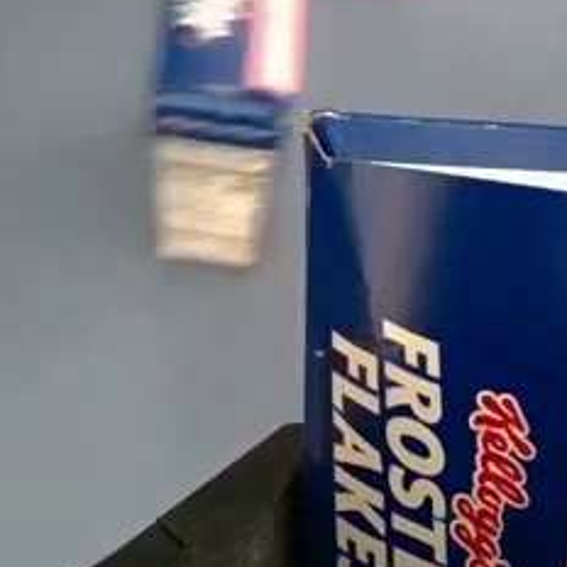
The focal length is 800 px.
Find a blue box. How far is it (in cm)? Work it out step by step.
Position in the image: (235, 13)
Edge pixels: (157, 81), (293, 99)
Apparent size = √((293 - 157)² + (99 - 81)²) = 137 px
Real size ≈ 4.0 cm
Depth = focal length · real size / apparent size = 800 · 4.0 / 137 = 23.4 cm
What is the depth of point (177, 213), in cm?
28.7
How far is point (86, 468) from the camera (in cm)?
31.6
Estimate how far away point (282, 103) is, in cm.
24.3
